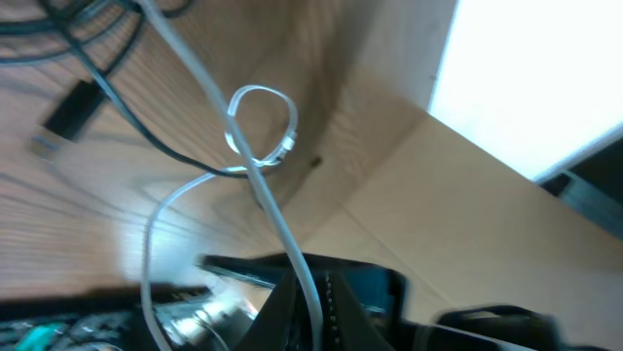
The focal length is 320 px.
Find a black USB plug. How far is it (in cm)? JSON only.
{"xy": [63, 126], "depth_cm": 22.7}
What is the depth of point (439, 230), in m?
0.920
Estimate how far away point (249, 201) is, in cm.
52.3
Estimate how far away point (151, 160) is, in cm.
31.0
